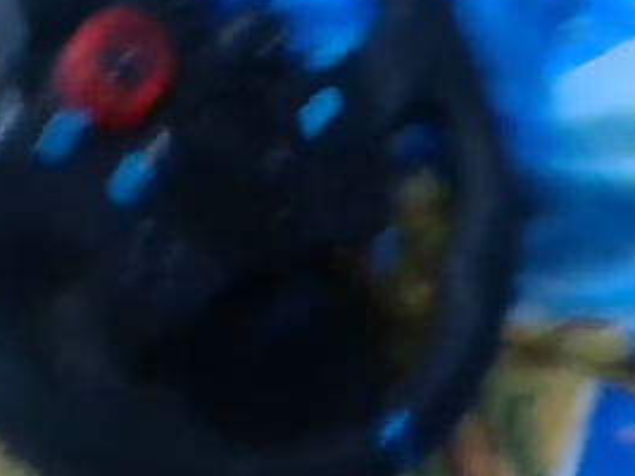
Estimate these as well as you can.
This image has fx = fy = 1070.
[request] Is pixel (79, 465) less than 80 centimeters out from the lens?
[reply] yes
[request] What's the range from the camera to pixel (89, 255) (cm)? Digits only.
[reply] 36.4
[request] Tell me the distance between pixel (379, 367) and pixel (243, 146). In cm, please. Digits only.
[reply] 14.7
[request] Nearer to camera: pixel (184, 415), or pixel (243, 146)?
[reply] pixel (184, 415)
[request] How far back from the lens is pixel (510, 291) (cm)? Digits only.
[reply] 46.1
